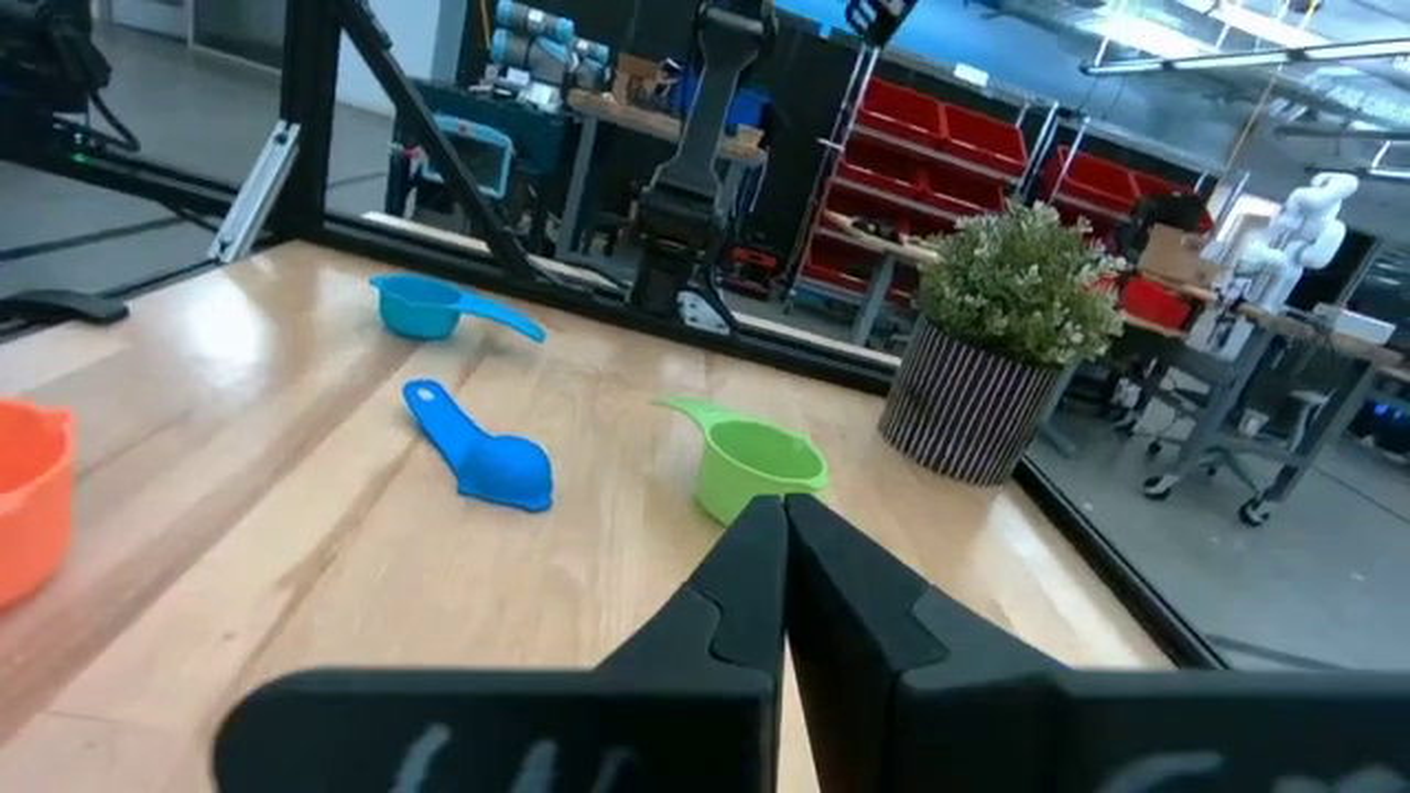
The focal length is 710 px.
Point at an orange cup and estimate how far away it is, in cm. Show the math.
Location: (36, 430)
Endpoints: (37, 408), (37, 589)
Apparent size = 589 - 408 = 181 px
True size ≈ 6.9 cm
Depth = focal length × true size / apparent size = 710 × 6.9 / 181 = 27.1 cm
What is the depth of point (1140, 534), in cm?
278.0
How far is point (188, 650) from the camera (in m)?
0.26
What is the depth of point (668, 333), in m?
0.75
